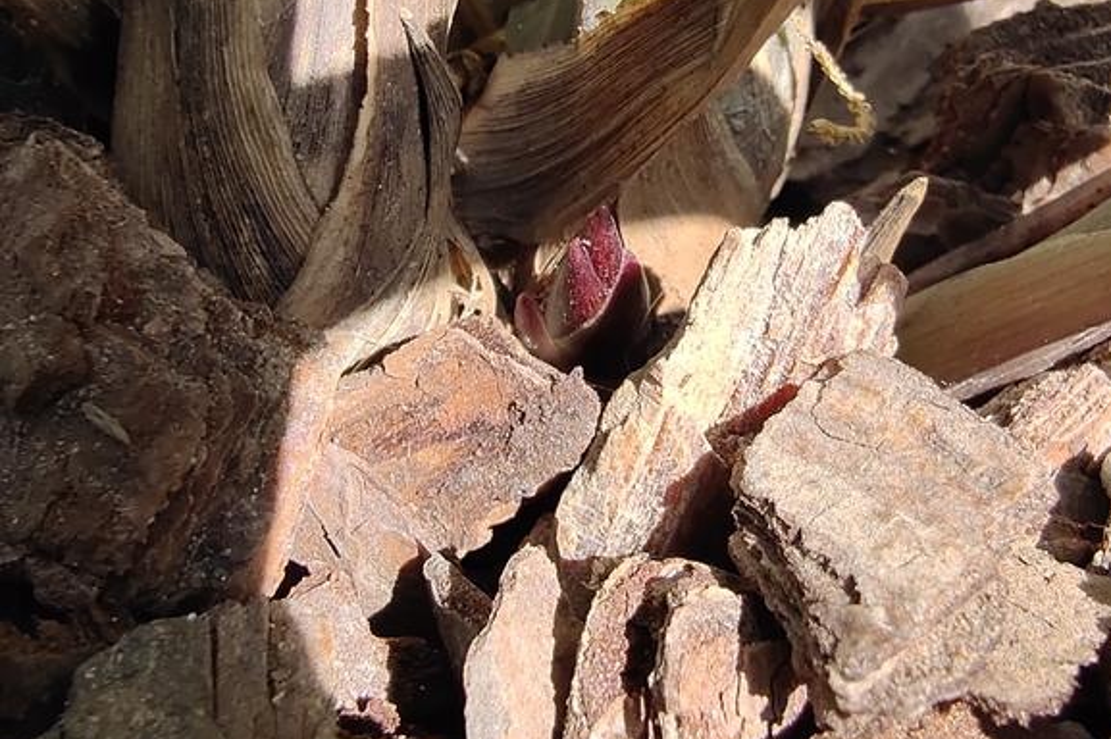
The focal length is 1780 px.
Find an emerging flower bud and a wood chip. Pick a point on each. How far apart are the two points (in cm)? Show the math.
Emerging flower bud: pixel (588, 303), depth ~ 16.8 cm
Wood chip: pixel (911, 553), depth ~ 12.8 cm
Difference in the image plane ~ 2.9 cm
Depth difference = 16.8 - 12.8 = 4.0 cm
Distance = sqrt(difference in the image plane**2 + depth difference**2) = sqrt(2.9**2 + 4.0**2) = 4.9 cm
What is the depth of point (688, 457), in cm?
14.6
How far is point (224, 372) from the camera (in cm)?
14.6
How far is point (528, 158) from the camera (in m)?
0.166
